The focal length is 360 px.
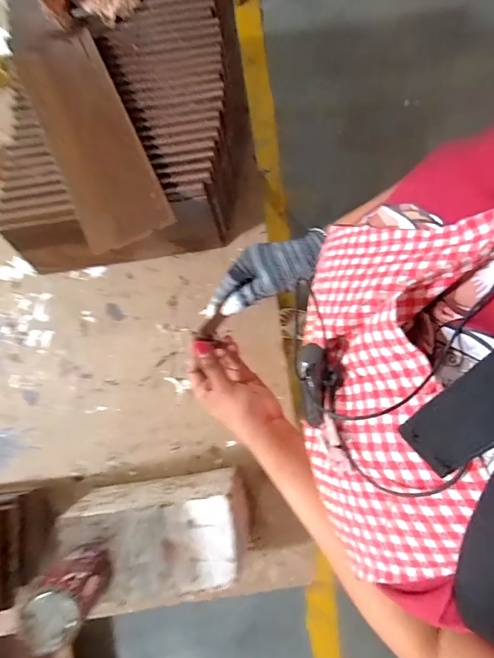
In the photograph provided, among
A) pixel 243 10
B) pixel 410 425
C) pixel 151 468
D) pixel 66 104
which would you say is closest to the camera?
pixel 410 425

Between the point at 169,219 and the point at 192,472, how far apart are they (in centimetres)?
37.7

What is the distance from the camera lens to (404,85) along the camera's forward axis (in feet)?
4.874

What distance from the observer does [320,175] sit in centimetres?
147.5

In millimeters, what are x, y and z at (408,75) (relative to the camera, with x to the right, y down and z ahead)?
(735, -1153, 1457)

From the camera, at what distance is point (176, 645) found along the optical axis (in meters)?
1.539

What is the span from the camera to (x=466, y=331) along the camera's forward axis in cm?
17.4

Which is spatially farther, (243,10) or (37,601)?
(243,10)

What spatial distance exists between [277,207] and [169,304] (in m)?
1.023

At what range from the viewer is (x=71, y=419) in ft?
1.987

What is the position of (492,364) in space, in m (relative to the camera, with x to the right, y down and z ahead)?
(0.108, 0.015, 0.151)

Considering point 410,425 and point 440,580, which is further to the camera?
point 440,580

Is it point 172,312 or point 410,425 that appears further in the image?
point 172,312

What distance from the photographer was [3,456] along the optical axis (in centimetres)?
61.6

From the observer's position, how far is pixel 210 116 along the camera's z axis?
479 mm

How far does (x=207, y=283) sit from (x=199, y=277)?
0.66 inches

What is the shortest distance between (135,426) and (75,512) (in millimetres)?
129

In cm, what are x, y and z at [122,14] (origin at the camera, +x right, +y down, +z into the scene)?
(-17.8, -45.4, 48.7)

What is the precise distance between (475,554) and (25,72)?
0.714 metres

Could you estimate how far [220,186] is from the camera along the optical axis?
0.523 meters

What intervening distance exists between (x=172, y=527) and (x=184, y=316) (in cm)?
28.5

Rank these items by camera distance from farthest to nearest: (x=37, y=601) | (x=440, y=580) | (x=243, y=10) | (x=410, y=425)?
(x=243, y=10) → (x=37, y=601) → (x=440, y=580) → (x=410, y=425)

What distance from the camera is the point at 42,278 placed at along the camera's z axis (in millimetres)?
617
